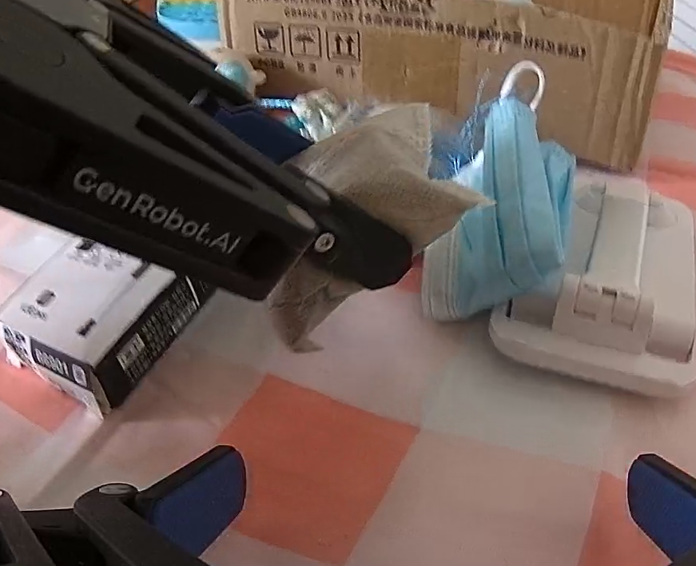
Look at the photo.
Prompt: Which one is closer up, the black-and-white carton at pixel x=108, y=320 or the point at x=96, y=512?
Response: point at x=96, y=512

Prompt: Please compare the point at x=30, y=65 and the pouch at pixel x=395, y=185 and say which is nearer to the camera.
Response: point at x=30, y=65

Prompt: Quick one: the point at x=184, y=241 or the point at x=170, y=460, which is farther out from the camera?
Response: point at x=170, y=460

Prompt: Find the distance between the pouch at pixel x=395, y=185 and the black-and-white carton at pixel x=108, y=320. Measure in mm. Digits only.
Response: 106

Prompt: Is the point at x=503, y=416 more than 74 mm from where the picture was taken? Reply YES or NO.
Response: YES

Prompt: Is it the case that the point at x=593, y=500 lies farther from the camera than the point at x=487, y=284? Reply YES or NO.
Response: NO

